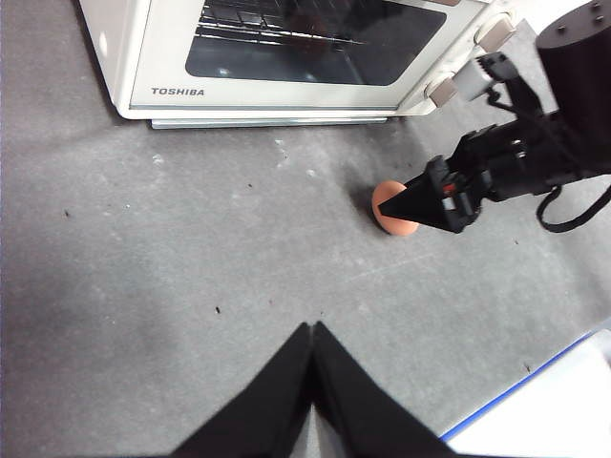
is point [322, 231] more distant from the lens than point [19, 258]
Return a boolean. true
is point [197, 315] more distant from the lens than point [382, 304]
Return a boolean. false
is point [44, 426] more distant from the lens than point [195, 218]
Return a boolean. false
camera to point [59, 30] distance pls 38.1cm
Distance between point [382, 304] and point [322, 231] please 8.8cm
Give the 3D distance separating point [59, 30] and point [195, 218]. 21.1cm
